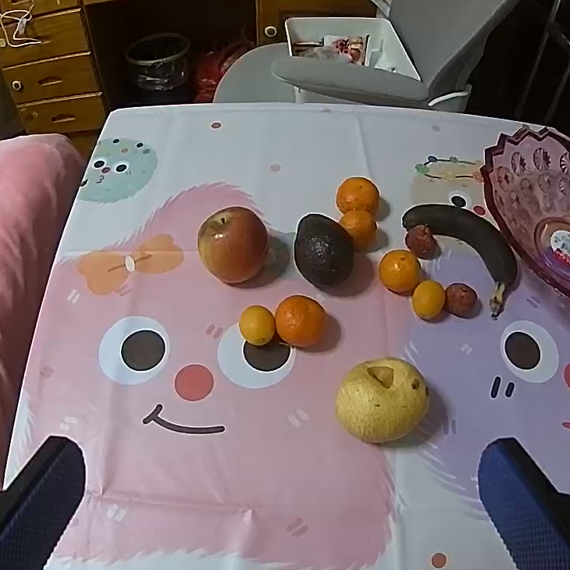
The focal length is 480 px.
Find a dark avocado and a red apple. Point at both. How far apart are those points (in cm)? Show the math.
Dark avocado: pixel (322, 249), depth ≈ 41.7 cm
Red apple: pixel (233, 243), depth ≈ 42.1 cm
Difference across the image ≈ 7.9 cm
Depth difference = 42.1 - 41.7 = 0.4 cm
Total distance = √(difference across the image² + depth difference²) = √(7.9² + 0.4²) = 7.9 cm
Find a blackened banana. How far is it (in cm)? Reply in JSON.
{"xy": [483, 239], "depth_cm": 46.1}
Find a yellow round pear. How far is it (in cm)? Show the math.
Location: (382, 401)
Edges: (335, 401), (429, 401)
Size in pixels = 429 - 335 = 94 px
Real size ≈ 7.1 cm
Distance from the camera = focal length × real size / size in pixels = 480 × 7.1 / 94 = 36.3 cm
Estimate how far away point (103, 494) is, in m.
0.354
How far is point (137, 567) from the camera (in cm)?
32.5
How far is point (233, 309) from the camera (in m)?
0.444
